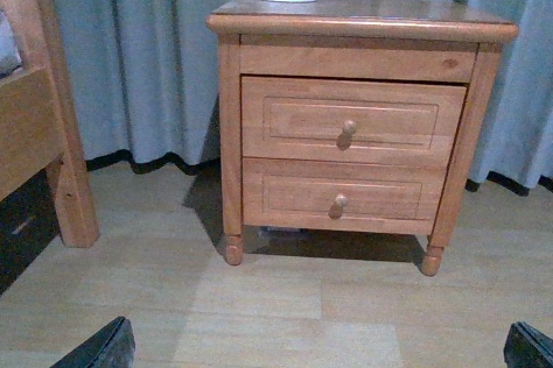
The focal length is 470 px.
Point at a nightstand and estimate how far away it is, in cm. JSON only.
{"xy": [361, 61], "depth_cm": 74.4}
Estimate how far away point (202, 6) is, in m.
1.031
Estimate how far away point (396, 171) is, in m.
0.853
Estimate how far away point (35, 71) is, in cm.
76.6
